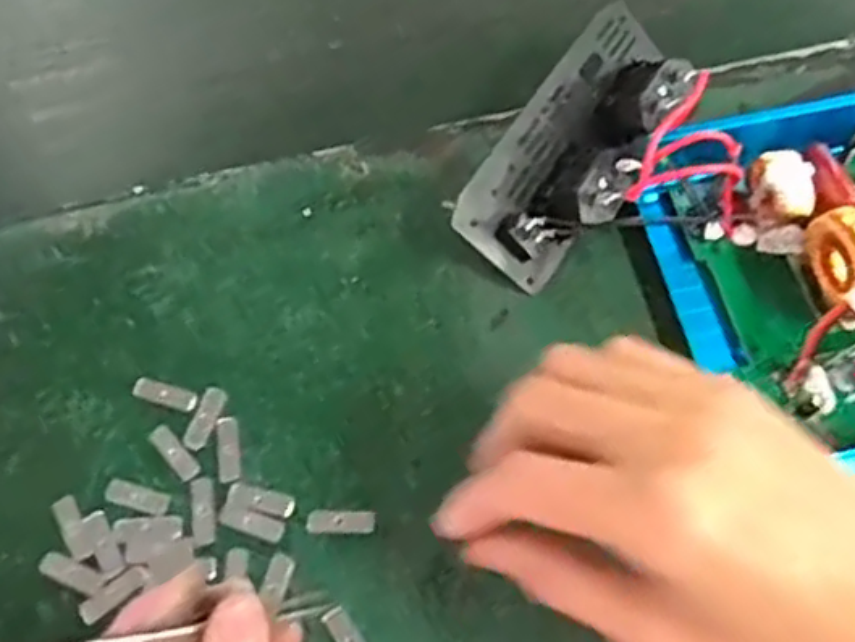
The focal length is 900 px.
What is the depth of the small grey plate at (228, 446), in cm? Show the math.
Opposite edges: (228, 416), (229, 483)
Real size ≈ 2.7 cm
Size in the image = √((229 − 228)² + (483 − 416)²) = 67 px
Distance = focal length × real size / size in the image = 900 × 2.7 / 67 = 36.3 cm
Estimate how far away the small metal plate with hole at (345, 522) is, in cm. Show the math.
Opposite edges: (306, 521), (376, 523)
Real size ≈ 2.7 cm
Size in the image = √((376 − 306)² + (523 − 521)²) = 70 px
Distance = focal length × real size / size in the image = 900 × 2.7 / 70 = 34.7 cm
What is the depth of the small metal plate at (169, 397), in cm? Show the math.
Opposite edges: (132, 386), (197, 404)
Real size ≈ 2.8 cm
Size in the image = √((197 − 132)² + (404 − 386)²) = 67 px
Distance = focal length × real size / size in the image = 900 × 2.8 / 67 = 37.6 cm
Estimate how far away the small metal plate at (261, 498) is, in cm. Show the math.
Opposite edges: (228, 490), (294, 509)
Real size ≈ 2.7 cm
Size in the image = √((294 − 228)² + (509 − 490)²) = 69 px
Distance = focal length × real size / size in the image = 900 × 2.7 / 69 = 35.2 cm
